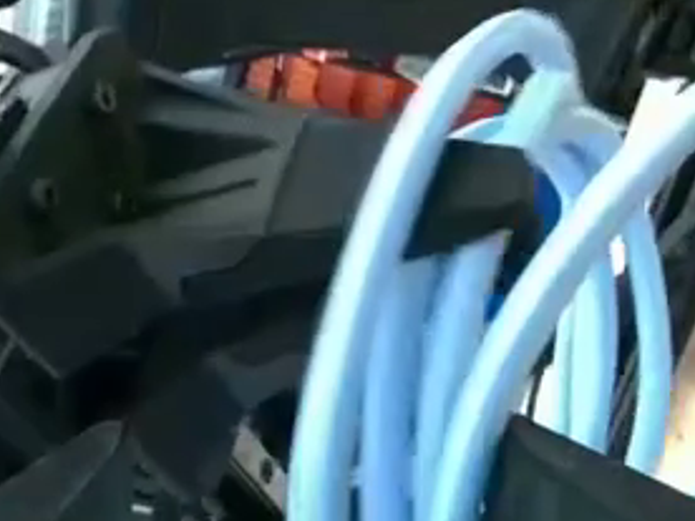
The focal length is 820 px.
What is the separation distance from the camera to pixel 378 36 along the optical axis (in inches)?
17.37

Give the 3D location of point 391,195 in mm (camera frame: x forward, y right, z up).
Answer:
(114, 5, 9)

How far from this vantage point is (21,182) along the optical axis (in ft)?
0.39

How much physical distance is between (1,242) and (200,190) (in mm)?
35

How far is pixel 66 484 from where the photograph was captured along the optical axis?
0.252ft

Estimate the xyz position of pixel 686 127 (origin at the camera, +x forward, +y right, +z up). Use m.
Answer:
(0.114, 0.043, 0.017)

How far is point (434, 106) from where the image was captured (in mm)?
117

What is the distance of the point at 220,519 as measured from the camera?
0.18m

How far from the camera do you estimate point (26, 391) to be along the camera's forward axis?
13.7cm

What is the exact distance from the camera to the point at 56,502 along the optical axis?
7.2 cm

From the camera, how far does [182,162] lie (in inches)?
5.58

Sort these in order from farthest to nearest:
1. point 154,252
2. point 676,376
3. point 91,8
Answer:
point 676,376 → point 91,8 → point 154,252

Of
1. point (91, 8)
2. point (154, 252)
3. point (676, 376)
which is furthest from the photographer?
point (676, 376)

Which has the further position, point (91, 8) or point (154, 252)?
point (91, 8)

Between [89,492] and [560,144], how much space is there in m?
0.09

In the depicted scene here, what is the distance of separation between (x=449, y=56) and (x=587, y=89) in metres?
0.40

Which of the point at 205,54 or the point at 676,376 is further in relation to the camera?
the point at 676,376

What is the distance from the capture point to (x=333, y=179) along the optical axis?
0.416ft

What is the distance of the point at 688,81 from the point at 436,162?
44.3cm

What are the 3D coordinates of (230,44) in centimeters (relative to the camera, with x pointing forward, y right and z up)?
(41.0, -6.0, 10.8)

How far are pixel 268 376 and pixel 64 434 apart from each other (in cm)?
3.9

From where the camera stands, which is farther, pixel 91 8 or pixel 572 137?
pixel 91 8
